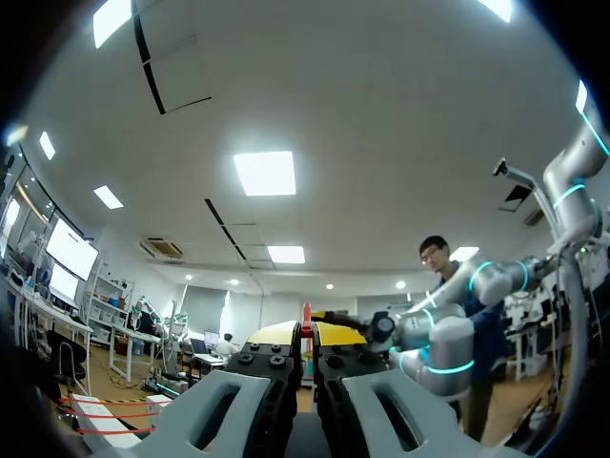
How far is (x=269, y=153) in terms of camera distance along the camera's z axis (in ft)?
5.728

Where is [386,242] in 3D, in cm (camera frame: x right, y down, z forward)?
(123.9, 10.7, 309.4)

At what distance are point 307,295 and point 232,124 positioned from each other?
4.610m

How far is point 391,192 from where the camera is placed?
2.142 m

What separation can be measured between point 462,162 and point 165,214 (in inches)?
159.61

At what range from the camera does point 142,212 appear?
2.503m

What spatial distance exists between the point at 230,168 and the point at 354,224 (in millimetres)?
1738

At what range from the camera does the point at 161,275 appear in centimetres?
480.1

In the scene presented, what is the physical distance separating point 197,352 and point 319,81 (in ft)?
10.077

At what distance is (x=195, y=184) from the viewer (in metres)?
2.098

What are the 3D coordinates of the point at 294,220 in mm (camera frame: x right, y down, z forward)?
(-195, -205, 2701)

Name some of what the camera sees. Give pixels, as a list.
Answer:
- red strip [305, 323]

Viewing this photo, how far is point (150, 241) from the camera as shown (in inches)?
130.01

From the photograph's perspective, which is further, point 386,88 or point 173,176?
point 173,176

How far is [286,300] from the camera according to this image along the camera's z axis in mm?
5247

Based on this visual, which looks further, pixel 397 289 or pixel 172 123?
pixel 397 289

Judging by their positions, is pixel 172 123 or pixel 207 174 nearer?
pixel 172 123

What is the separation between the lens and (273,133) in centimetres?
159.3
